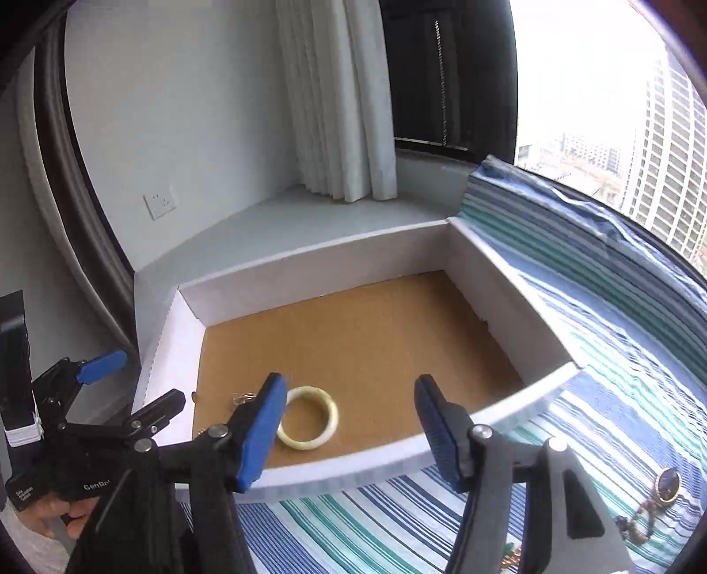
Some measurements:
By how much does the camera's distance to the point at (477, 210) exceed its distance to the point at (162, 334)?
A) 24.2cm
B) 49.2cm
A)
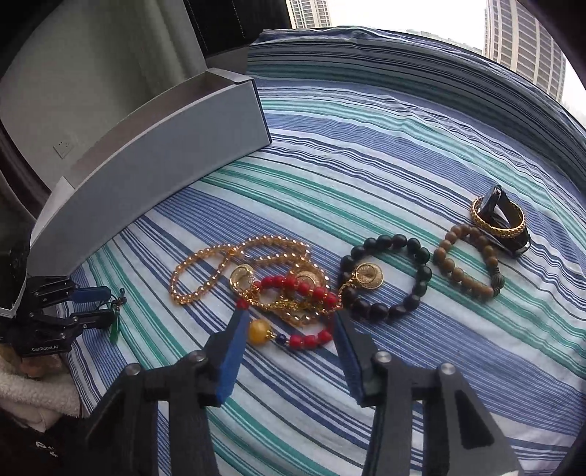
By how much does the camera's distance to the point at (464, 345) exceed its distance to the point at (433, 394)?
A) 6.1cm
B) 9.0cm
A)
